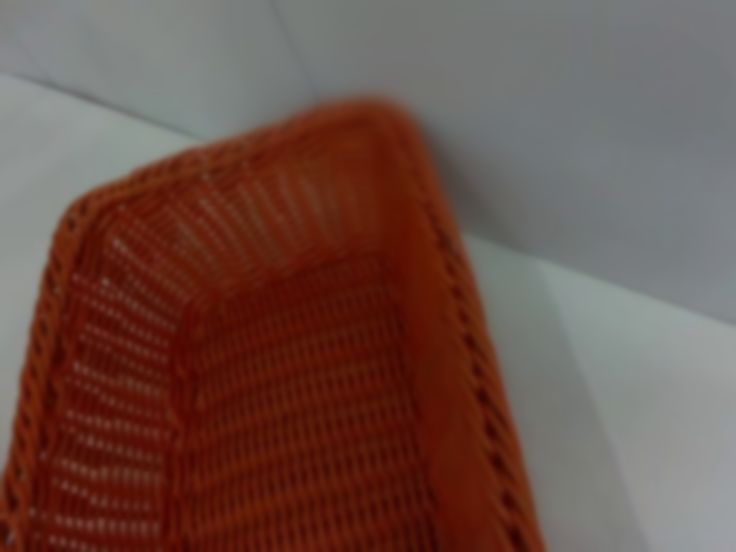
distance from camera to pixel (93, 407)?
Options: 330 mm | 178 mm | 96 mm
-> 330 mm
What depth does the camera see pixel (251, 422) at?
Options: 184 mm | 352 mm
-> 352 mm
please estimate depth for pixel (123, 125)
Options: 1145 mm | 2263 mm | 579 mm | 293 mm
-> 579 mm
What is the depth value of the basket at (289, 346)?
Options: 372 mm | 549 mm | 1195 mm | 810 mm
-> 372 mm
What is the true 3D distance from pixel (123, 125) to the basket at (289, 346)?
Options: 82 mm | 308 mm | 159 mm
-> 308 mm
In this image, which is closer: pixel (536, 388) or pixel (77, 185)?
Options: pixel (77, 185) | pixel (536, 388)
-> pixel (536, 388)
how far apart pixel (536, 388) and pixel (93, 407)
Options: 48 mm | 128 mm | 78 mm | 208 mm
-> 208 mm
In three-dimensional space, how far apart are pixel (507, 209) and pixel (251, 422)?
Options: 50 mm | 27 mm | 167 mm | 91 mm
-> 167 mm
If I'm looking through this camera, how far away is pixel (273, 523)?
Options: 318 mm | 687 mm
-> 318 mm
